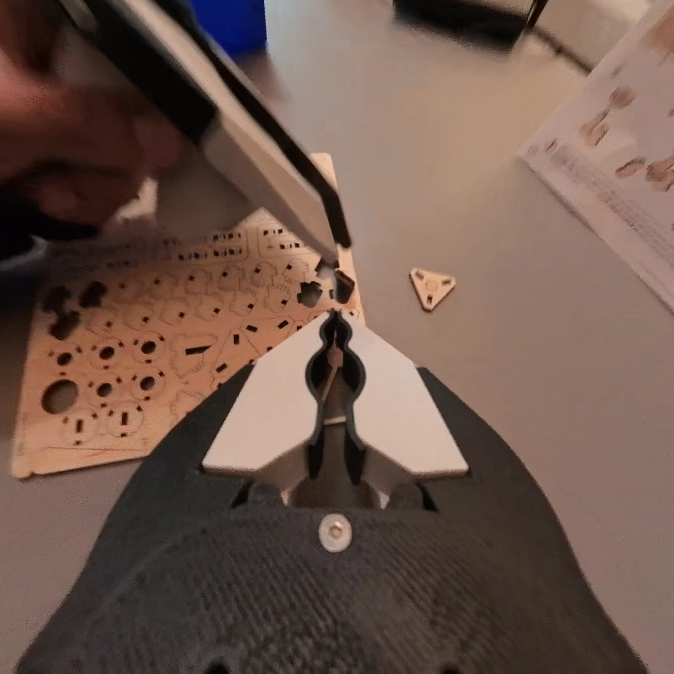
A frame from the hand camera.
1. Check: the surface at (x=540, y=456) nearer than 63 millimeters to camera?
nope
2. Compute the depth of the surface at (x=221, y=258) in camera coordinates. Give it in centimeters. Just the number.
18.1
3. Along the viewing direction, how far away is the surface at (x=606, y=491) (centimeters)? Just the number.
14.3
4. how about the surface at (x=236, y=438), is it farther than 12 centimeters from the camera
nope
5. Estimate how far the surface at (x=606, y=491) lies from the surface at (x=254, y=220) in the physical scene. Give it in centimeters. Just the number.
25.4
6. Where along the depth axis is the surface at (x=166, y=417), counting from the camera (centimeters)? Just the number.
14.6
